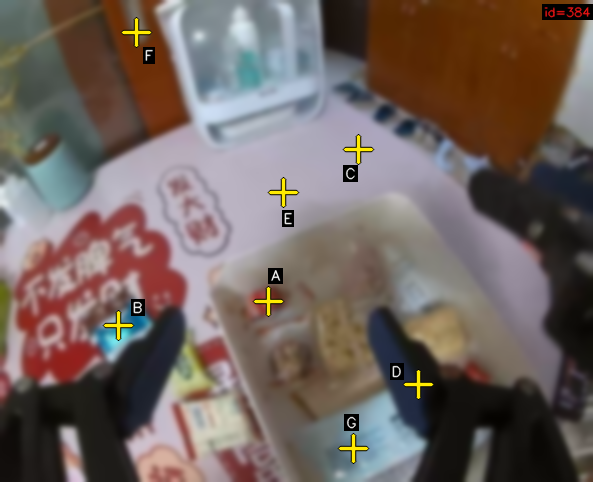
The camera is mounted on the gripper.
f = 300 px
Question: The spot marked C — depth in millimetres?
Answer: about 523 millimetres

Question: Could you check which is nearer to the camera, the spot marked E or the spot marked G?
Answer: the spot marked G

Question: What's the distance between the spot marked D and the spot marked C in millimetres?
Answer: about 501 millimetres

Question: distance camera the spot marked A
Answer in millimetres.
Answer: about 316 millimetres

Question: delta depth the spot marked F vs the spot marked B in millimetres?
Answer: about 98 millimetres

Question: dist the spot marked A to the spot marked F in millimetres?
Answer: about 553 millimetres

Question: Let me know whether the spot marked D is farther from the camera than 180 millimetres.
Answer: no

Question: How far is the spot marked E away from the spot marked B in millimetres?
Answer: about 312 millimetres

